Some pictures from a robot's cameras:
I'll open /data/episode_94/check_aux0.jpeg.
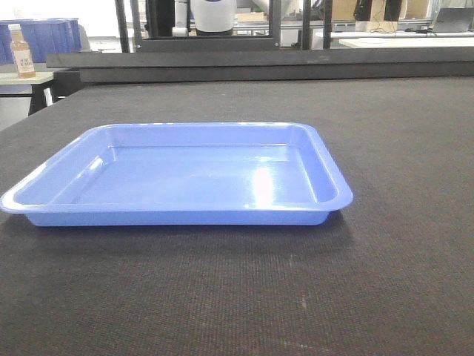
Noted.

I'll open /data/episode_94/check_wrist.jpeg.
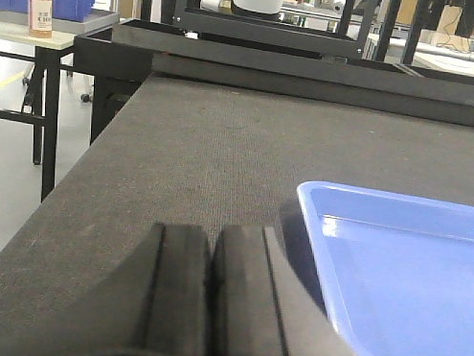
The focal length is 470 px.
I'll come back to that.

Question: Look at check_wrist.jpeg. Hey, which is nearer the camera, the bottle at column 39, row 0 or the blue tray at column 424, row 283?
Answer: blue tray

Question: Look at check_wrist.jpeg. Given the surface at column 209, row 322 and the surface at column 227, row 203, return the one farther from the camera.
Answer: surface at column 227, row 203

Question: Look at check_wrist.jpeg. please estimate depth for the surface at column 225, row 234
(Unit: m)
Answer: 0.106

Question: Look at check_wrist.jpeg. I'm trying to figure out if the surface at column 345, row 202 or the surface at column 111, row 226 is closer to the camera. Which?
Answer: surface at column 111, row 226

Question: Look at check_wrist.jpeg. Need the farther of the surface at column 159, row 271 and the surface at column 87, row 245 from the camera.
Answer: surface at column 87, row 245

